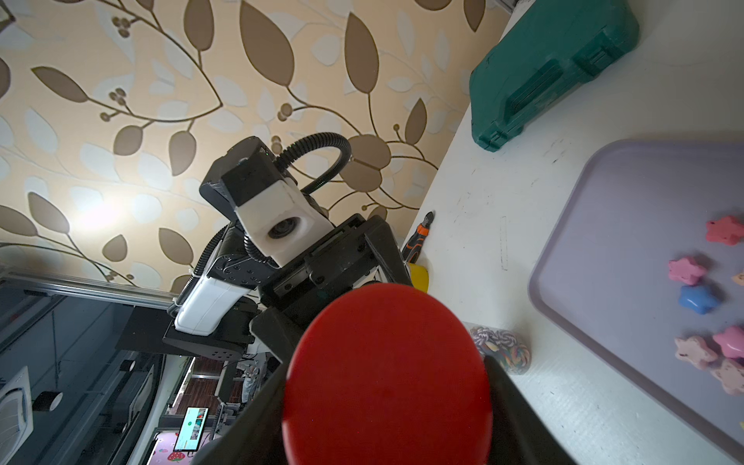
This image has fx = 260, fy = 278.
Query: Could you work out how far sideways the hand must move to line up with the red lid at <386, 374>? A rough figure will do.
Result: Best guess: 2 millimeters to the right.
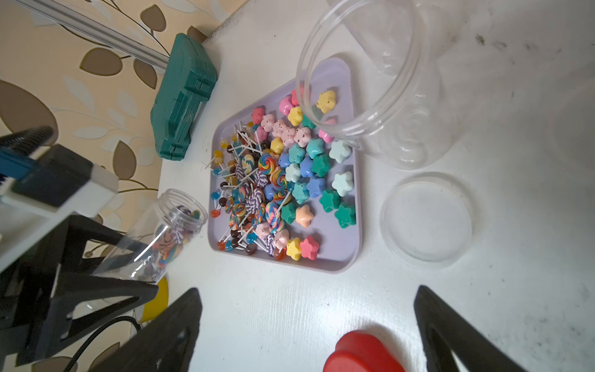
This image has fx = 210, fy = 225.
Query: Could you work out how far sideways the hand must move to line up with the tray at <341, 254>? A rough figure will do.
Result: Best guess: 39 millimeters to the right.
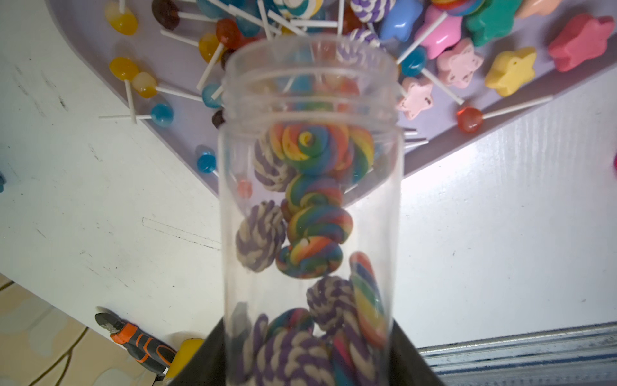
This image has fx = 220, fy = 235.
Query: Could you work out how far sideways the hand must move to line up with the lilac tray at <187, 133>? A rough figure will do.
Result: Best guess: 96 millimeters to the left.
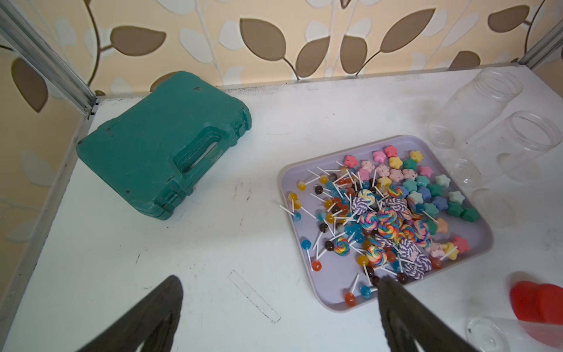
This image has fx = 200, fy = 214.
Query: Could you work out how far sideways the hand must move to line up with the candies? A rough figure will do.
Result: Best guess: 158 millimeters to the right.
